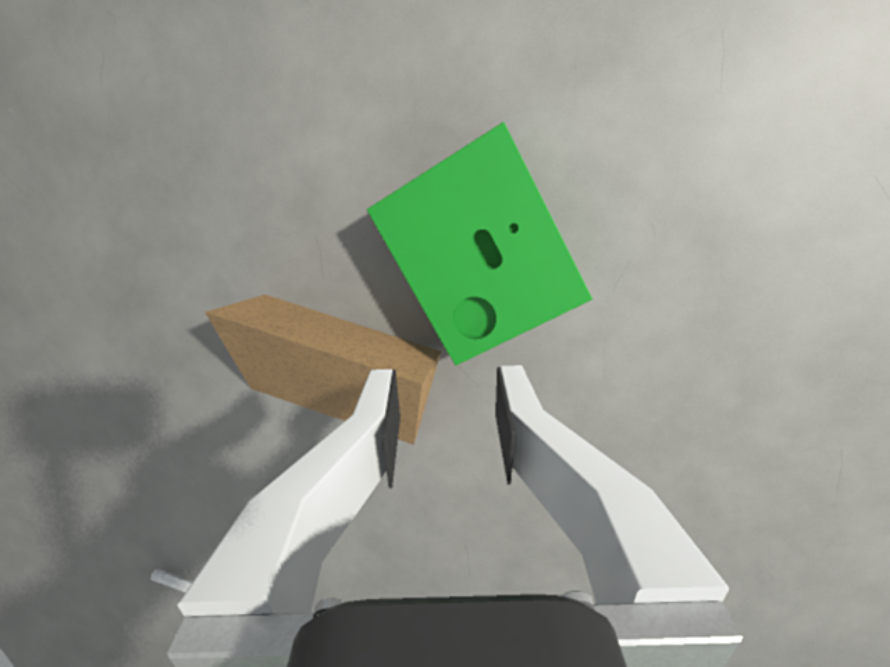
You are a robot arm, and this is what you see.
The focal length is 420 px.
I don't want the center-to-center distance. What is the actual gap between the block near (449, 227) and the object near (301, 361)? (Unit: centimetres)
1.3cm
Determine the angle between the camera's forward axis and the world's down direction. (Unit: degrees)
18 deg
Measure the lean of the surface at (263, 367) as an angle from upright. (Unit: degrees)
51 deg
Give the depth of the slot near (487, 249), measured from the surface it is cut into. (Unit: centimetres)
1.0cm
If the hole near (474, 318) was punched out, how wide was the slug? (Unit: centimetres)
2.3cm
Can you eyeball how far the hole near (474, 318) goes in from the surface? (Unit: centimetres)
0.6cm
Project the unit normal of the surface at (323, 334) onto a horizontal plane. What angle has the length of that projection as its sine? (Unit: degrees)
90 deg
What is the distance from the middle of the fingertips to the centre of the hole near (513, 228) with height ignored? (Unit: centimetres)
5.1cm
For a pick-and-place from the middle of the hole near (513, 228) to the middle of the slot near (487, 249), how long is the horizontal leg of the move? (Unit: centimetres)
1.6cm
